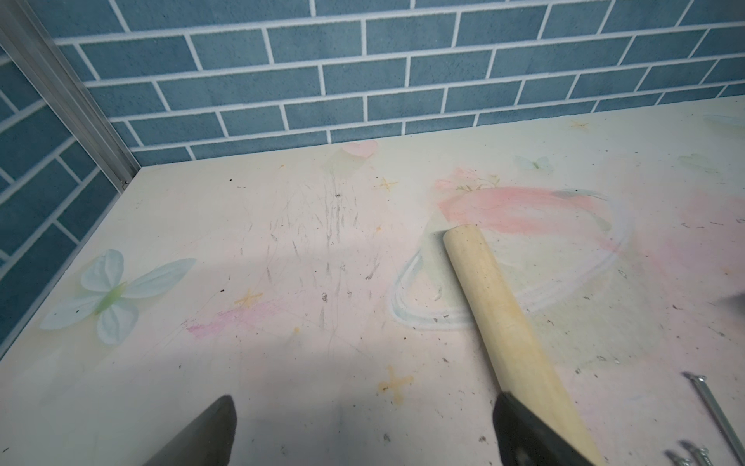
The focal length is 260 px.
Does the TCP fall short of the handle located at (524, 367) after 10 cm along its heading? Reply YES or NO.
NO.
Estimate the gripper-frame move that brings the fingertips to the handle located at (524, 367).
9.7 cm to the right, 4.3 cm down and 4.8 cm forward.
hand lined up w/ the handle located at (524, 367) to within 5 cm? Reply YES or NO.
NO.
